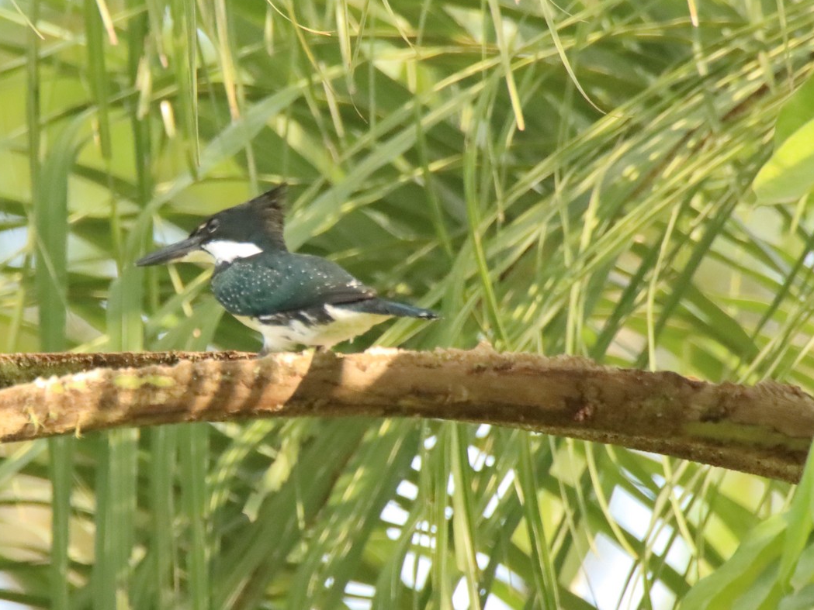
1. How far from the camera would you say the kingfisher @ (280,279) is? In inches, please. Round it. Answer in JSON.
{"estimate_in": 62}
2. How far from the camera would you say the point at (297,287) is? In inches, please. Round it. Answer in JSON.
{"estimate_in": 61}
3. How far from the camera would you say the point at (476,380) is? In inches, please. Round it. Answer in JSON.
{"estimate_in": 44}
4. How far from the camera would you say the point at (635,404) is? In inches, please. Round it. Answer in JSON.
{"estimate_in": 44}
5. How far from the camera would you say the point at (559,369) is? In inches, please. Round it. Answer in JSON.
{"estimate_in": 44}
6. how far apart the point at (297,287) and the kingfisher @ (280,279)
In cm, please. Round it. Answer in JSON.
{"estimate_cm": 3}
